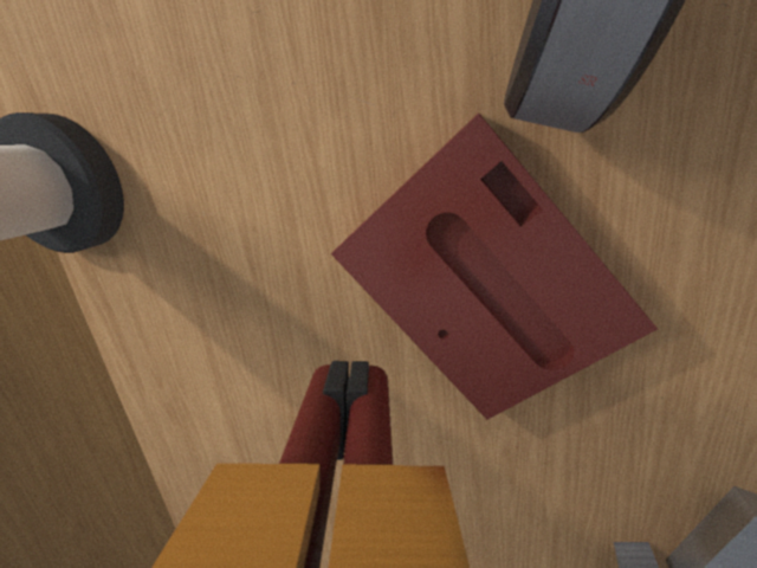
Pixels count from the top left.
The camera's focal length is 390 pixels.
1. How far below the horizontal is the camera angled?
64 degrees
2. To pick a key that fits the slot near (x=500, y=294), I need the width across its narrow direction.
22 millimetres
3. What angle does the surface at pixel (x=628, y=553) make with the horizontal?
90 degrees
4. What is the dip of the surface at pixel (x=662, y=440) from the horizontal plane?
0 degrees
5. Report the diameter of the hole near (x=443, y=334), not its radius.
6 millimetres
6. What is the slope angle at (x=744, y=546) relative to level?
0 degrees
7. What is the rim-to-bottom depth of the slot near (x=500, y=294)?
9 millimetres
